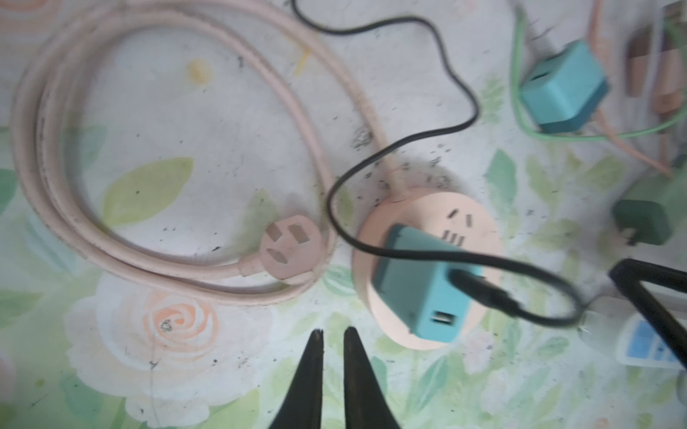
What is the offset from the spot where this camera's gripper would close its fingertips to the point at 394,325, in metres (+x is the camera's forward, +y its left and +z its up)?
(0.058, -0.038, -0.019)

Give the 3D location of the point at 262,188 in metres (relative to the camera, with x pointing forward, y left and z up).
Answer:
(0.150, 0.045, 0.010)

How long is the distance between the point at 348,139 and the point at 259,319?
0.414 feet

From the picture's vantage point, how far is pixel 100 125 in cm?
12.6

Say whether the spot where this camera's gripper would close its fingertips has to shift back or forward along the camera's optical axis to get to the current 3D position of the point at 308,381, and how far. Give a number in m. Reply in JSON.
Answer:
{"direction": "back", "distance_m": 0.026}

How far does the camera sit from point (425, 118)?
0.171 m

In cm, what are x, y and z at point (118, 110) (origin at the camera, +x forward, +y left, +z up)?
(12.7, 11.4, 4.7)

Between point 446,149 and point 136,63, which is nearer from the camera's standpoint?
point 136,63

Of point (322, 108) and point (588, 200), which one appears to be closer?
point (322, 108)

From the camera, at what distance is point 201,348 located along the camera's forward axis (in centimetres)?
15.5

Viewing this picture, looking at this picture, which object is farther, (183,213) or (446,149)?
(446,149)

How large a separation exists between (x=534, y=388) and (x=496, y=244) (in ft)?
0.601

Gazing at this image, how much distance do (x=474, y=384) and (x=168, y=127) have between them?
30.2 cm

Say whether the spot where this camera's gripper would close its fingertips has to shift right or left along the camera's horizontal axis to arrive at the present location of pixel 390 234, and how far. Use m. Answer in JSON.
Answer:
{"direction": "right", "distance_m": 0.033}

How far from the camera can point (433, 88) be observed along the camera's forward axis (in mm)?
169

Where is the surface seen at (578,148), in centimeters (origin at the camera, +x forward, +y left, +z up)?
(21.0, -21.2, 4.7)

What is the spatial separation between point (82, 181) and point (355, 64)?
166 mm

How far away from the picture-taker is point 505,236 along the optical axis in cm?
20.3

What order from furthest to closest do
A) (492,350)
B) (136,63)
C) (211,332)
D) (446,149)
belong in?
(492,350), (446,149), (211,332), (136,63)

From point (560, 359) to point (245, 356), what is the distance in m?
0.301

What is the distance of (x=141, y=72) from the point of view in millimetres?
127

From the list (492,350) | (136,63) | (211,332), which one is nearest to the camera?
(136,63)

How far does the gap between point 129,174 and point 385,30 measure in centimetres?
17.3

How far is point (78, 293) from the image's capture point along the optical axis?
0.135m

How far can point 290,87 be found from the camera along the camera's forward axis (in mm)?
146

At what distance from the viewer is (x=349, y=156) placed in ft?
0.526

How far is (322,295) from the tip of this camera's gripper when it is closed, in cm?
7.6
